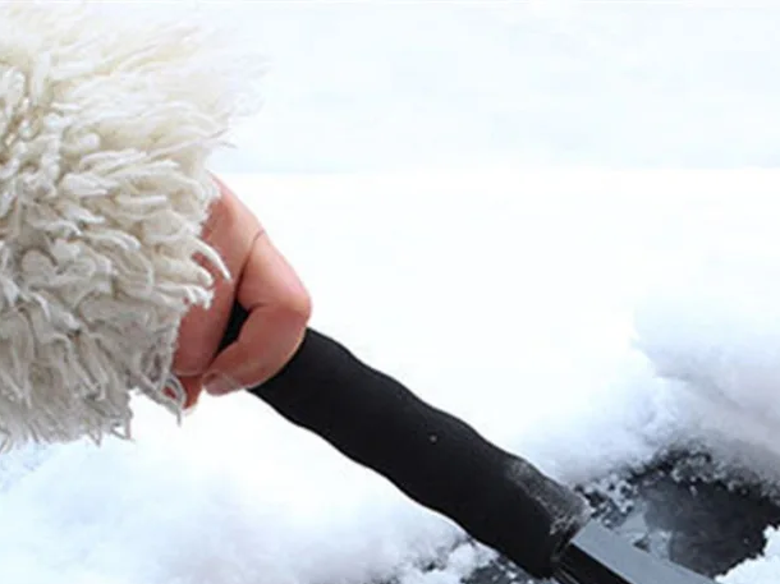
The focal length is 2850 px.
1. i need the depth for the black foam handle at 423,453
About 889 mm.
